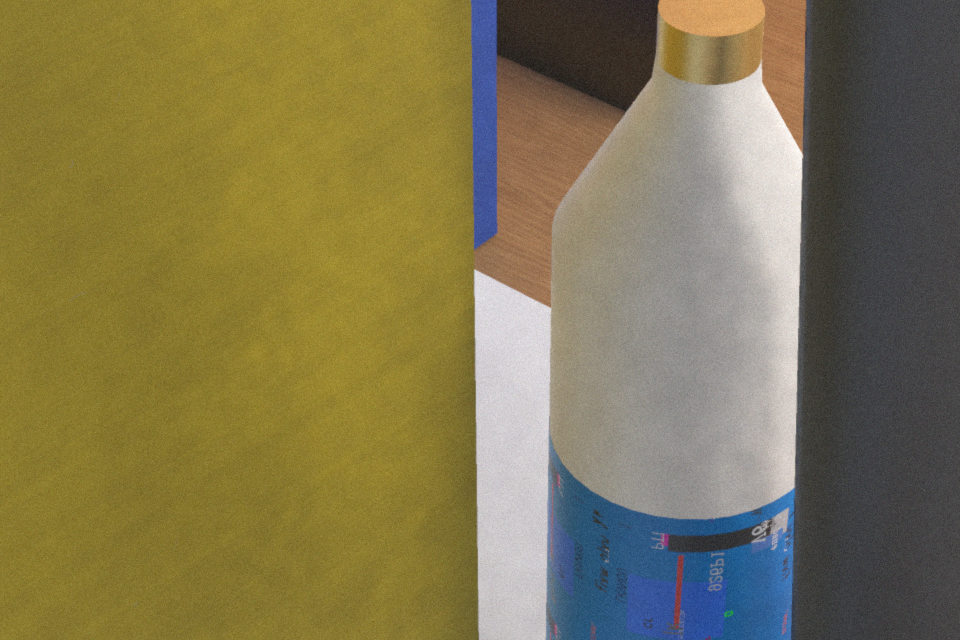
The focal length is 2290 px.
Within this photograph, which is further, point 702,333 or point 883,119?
point 702,333

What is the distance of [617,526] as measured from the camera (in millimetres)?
718

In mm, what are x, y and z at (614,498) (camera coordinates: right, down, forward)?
(42, 55, 712)

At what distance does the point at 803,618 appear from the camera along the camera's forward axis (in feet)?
2.010

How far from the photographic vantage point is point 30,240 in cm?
52.9

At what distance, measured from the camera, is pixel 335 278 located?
61.8cm

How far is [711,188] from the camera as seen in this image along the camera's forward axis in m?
0.651

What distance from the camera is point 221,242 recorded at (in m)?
0.577

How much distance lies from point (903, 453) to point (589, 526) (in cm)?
19.5

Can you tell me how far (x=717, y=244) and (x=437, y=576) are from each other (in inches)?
5.84

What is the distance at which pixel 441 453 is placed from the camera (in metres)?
0.694

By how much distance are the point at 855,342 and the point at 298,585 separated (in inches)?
8.30

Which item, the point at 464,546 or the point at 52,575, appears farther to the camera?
the point at 464,546

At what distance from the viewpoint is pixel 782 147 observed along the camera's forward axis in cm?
66.2

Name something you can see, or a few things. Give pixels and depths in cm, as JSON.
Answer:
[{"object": "bottle", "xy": [678, 353], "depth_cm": 66.6}]

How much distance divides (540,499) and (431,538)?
0.762 ft

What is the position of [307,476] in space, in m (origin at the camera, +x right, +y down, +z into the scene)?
(-0.049, 0.044, 0.649)
